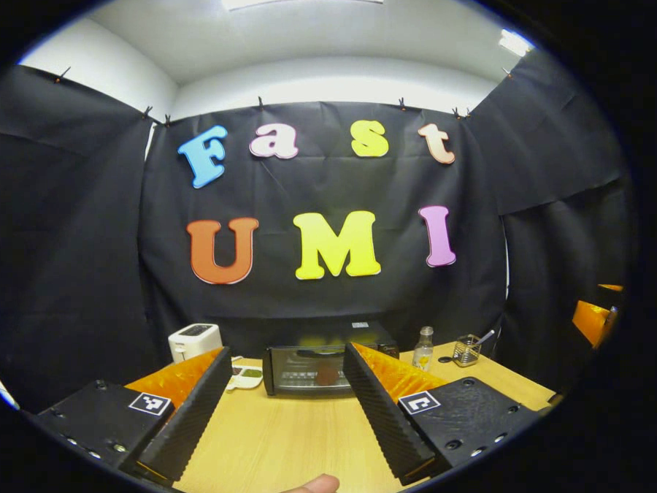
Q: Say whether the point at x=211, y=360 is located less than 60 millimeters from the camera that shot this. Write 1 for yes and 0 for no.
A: 0
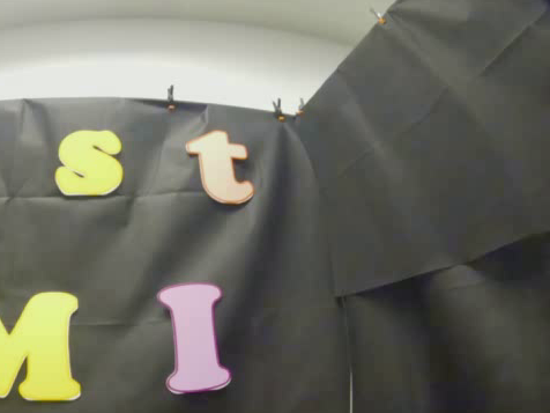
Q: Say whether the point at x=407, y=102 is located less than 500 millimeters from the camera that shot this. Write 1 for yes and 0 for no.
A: 0
